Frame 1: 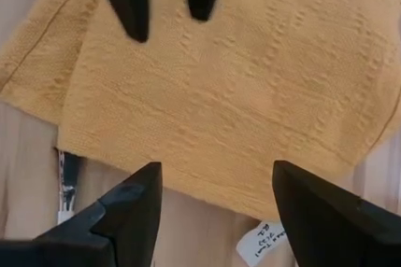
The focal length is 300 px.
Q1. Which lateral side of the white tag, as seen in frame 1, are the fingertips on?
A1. Left

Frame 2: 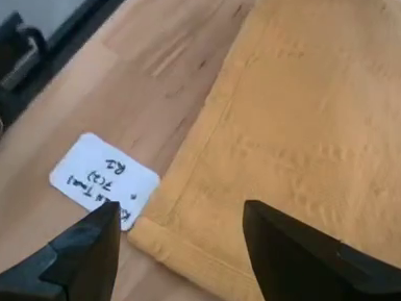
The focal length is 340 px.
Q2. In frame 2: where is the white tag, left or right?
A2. Left

